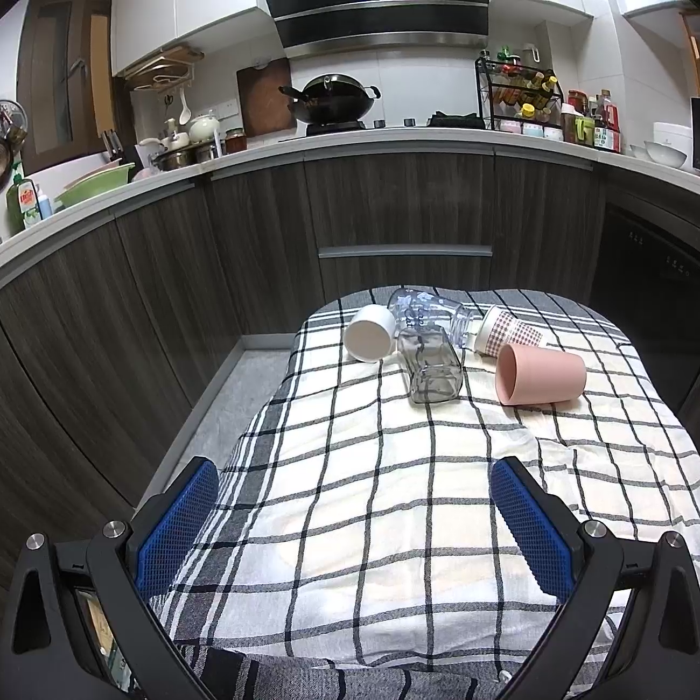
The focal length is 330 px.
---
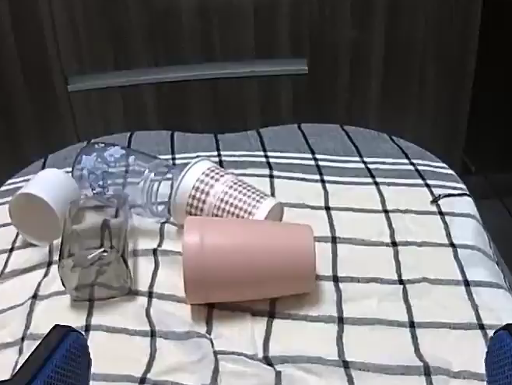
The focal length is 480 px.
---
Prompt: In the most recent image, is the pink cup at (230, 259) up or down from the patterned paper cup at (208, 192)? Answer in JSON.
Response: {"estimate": "down"}

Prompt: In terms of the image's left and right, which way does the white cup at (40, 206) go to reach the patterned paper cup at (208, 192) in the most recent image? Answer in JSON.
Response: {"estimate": "right"}

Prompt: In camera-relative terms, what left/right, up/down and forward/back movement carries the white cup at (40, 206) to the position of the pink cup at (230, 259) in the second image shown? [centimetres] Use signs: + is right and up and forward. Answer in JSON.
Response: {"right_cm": 20.6, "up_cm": -3.8, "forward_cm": -7.0}

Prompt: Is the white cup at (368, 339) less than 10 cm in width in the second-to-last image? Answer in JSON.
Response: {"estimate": true}

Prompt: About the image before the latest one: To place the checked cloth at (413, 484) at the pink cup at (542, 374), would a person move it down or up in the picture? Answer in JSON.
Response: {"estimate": "up"}

